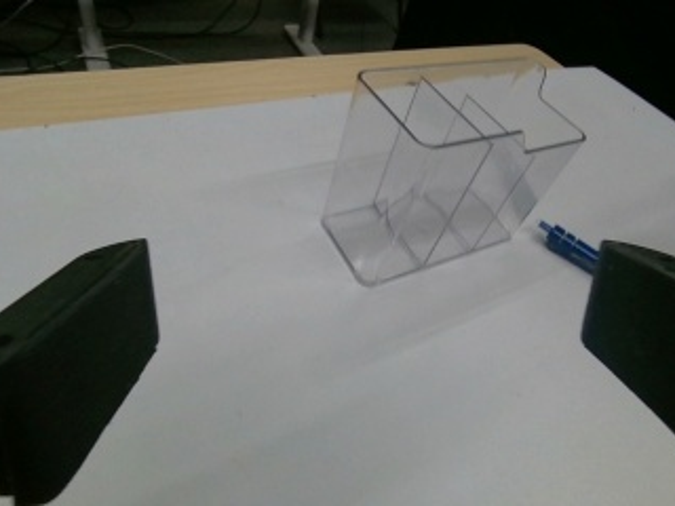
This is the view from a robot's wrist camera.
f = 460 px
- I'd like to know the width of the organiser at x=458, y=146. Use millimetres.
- 144 millimetres
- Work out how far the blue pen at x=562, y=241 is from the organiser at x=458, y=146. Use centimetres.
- I'd say 15.8 centimetres.
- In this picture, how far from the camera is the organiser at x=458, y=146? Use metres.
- About 0.198 metres.
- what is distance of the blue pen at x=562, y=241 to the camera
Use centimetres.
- 31.4 centimetres, roughly.
